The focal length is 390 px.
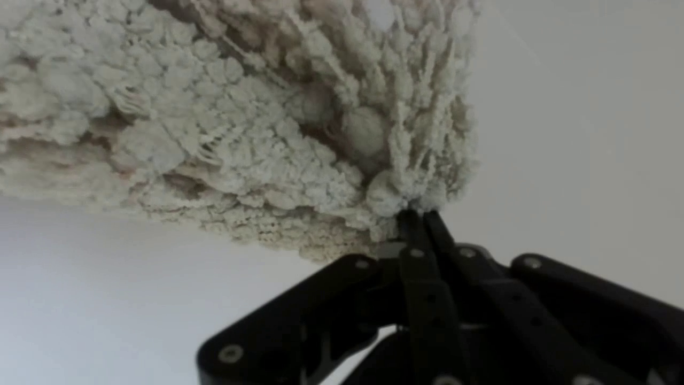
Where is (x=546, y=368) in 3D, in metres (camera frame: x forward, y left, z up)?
(0.073, -0.037, -0.032)

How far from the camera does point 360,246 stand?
0.185 metres

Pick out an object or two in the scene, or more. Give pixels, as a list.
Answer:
- blanket (224, 123)

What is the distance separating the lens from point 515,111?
1.905 ft

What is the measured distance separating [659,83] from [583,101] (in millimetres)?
113

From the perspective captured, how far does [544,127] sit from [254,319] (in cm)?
60.4

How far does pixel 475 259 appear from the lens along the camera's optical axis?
0.124m

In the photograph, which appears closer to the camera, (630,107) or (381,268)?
(381,268)

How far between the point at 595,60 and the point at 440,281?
0.613m

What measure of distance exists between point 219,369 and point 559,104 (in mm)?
631

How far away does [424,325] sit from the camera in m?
0.087

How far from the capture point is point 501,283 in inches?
4.07

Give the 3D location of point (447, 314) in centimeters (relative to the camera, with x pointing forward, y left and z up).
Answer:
(9.1, -2.3, -2.8)

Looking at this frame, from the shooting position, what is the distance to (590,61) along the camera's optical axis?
56.9cm

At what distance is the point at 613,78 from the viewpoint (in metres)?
0.577

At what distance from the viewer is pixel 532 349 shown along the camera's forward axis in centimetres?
7.8

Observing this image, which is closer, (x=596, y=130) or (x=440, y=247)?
(x=440, y=247)
